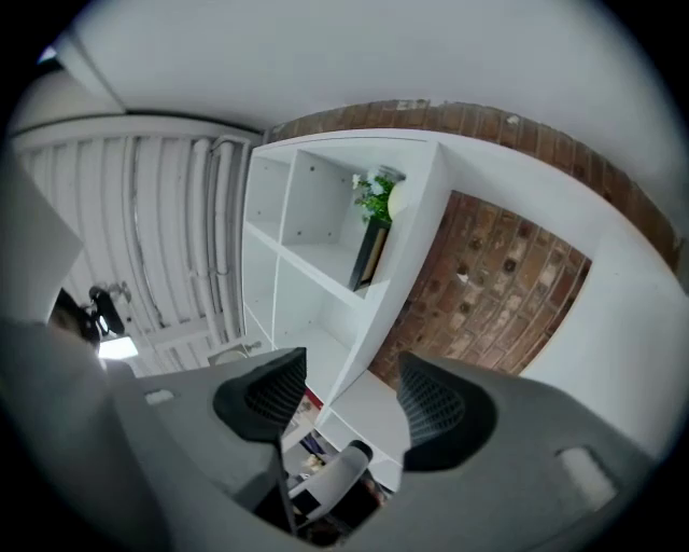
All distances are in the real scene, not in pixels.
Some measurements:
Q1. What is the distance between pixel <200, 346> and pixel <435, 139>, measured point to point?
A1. 242 centimetres.

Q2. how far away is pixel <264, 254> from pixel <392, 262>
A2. 71 centimetres.

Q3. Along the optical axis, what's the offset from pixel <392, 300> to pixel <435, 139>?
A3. -17 centimetres.

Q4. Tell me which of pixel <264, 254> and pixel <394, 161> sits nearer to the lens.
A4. Pixel <394, 161>.

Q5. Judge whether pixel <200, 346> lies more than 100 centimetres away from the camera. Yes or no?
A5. Yes.

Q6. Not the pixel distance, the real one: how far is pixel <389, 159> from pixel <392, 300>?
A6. 30 centimetres.

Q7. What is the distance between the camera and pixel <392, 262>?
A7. 26 centimetres.

